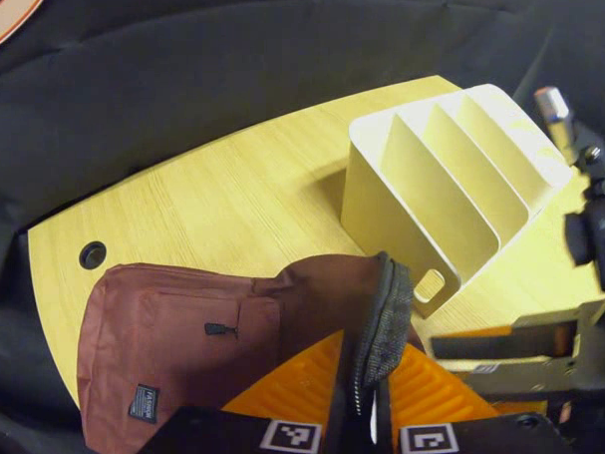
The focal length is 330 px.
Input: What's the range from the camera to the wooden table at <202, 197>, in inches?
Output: 20.4 inches
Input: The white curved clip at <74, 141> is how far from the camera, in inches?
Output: I can't find the white curved clip in this picture.
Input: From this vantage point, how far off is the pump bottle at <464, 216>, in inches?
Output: I don't see the pump bottle anywhere in the frame.
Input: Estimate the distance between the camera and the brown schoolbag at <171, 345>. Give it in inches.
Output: 12.0 inches
